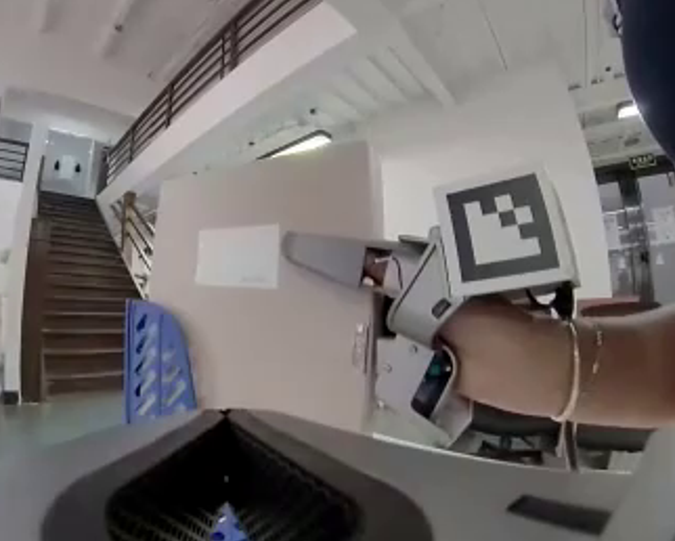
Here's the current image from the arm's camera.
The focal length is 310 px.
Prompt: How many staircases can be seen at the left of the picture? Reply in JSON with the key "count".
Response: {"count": 1}

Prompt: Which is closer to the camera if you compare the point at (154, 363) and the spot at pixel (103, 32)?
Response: point at (154, 363)

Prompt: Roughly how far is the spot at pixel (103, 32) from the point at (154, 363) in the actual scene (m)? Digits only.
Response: 7.720

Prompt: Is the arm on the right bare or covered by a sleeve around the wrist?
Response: It is bare around the wrist, apart from a thin bracelet.

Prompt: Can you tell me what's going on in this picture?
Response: A person's hand is holding a grey gripper device with a black-and-white square marker on it, in front of a large pale panel in an indoor space with a staircase on the left.

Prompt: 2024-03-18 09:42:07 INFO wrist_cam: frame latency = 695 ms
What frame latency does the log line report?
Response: 695 ms

